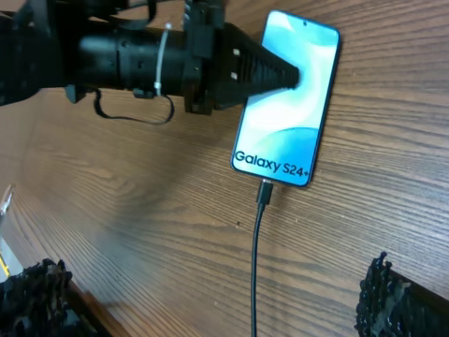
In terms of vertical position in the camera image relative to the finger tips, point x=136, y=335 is further down.
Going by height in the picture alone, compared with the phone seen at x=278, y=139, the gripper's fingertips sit lower.
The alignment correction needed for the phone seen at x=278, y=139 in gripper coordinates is 55 millimetres to the right and 24 millimetres down.
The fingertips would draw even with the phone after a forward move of 198 millimetres.
